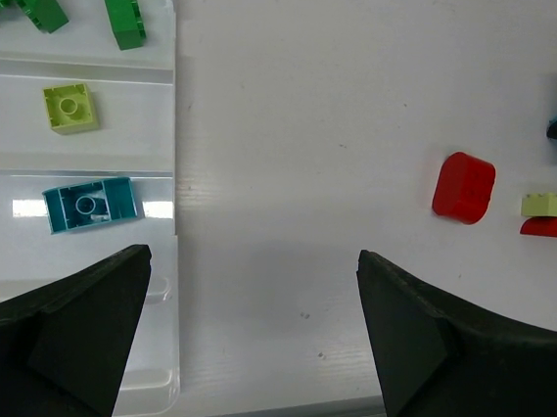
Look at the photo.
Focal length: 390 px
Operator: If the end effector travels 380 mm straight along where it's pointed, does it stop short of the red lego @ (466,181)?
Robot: no
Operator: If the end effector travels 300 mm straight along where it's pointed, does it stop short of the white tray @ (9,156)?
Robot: no
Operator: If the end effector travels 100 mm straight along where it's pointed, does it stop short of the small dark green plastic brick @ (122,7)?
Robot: yes
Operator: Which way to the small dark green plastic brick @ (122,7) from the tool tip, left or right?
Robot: left
